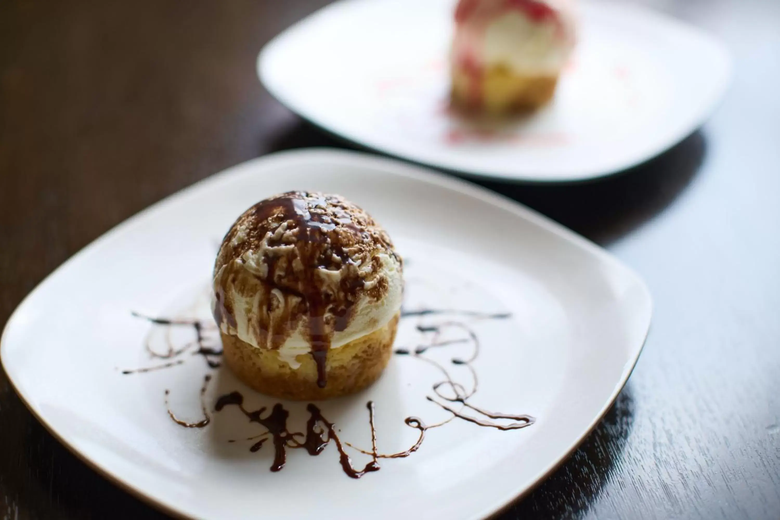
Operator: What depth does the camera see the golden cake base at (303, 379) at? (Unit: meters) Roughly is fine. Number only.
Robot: 0.40
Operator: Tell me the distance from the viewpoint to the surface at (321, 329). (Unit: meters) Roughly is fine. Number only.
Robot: 0.39
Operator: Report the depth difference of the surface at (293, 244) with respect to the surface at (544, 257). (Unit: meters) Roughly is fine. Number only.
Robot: -0.07
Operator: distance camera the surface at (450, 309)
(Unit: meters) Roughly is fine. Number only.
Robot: 0.45
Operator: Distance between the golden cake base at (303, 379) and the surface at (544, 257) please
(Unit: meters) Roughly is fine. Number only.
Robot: 0.12
